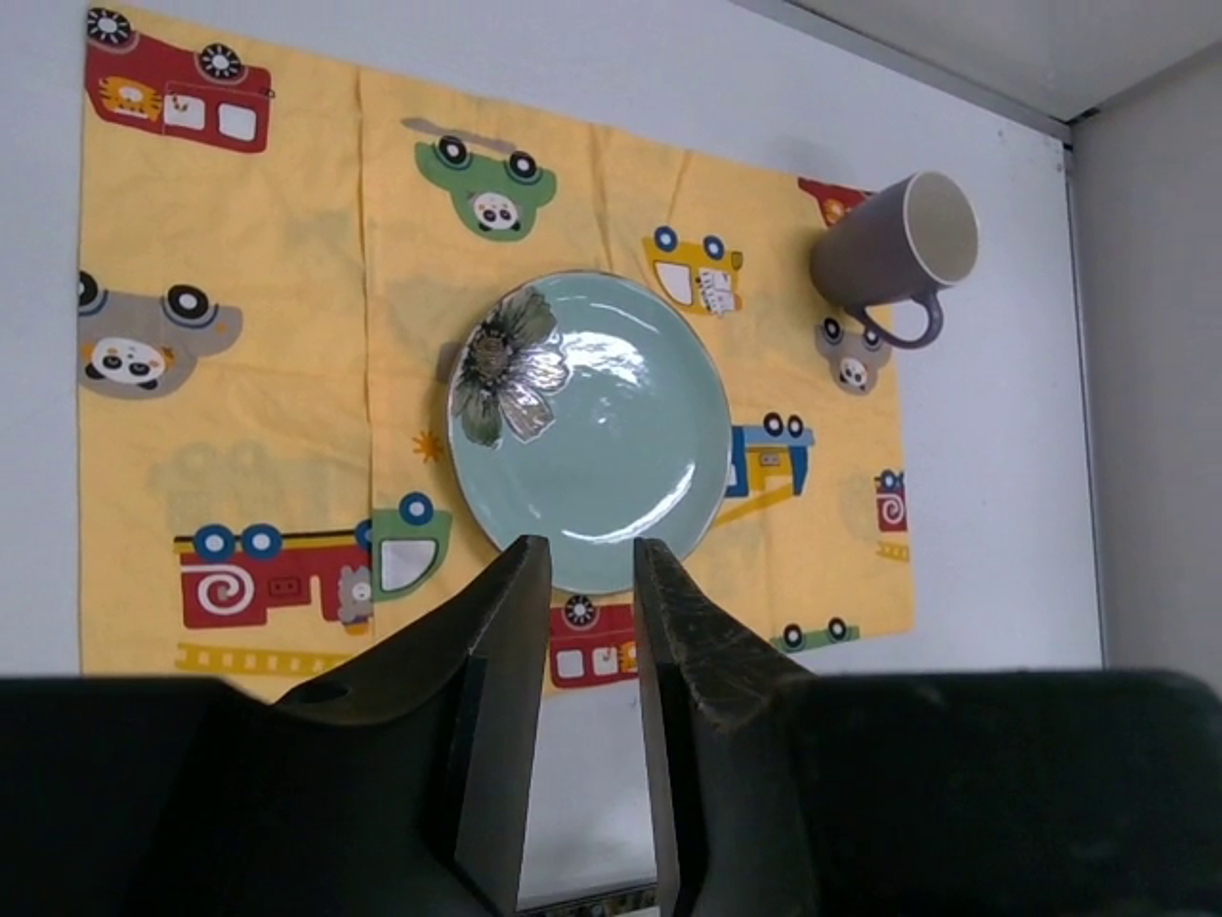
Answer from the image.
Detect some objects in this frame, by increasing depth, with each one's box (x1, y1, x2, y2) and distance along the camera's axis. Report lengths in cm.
yellow cloth placemat: [78, 10, 913, 697]; 39.3 cm
light blue plate: [447, 273, 731, 594]; 46.9 cm
gray mug: [810, 172, 978, 350]; 51.9 cm

